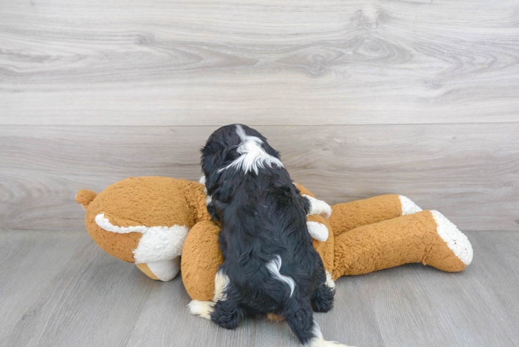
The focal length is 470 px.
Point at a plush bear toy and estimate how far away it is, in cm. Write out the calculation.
Location: (338, 237)
Opposite edges: (86, 224), (470, 245)
Apparent size = √((470 − 86)² + (245 − 224)²) = 385 px
Physical size ≈ 63.0 cm
Distance = focal length × physical size ÷ apparent size = 470 × 63.0 ÷ 385 = 76.9 cm
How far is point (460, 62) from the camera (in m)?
0.840
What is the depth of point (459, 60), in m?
0.839
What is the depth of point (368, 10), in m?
0.817
